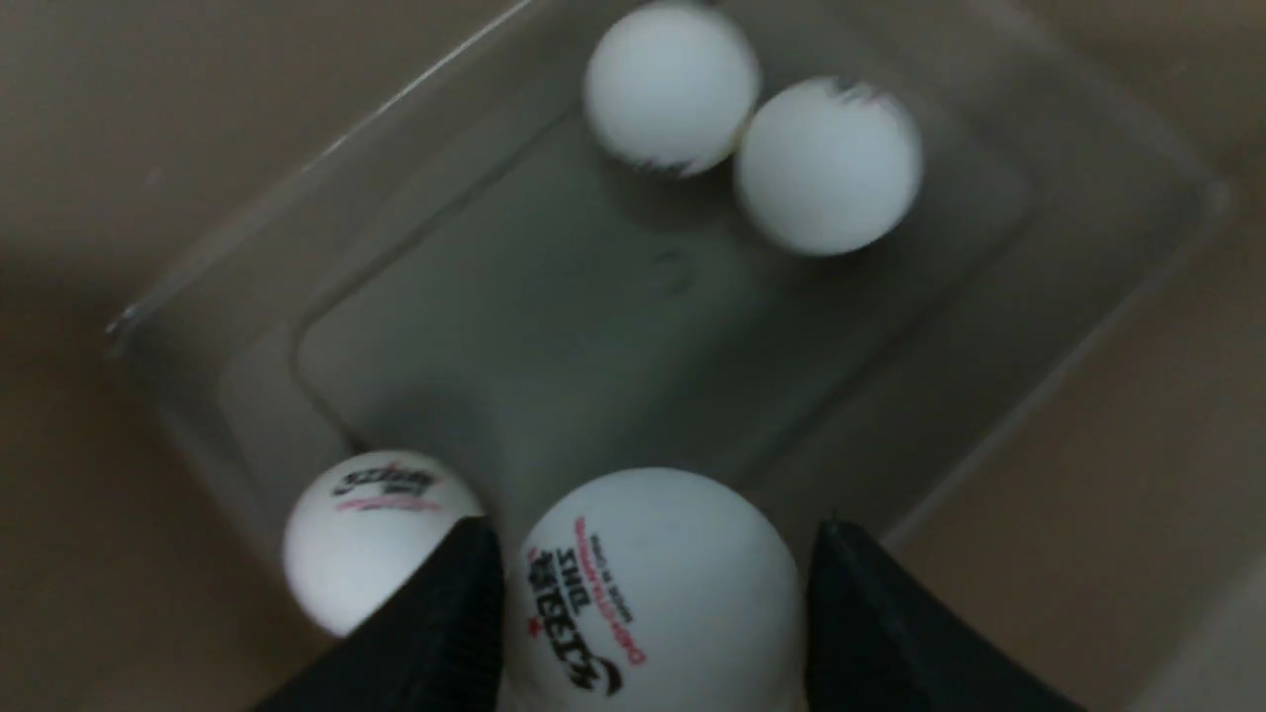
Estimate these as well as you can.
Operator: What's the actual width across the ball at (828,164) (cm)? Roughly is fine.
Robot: 4 centimeters.
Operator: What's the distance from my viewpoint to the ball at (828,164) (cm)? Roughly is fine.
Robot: 20 centimeters.
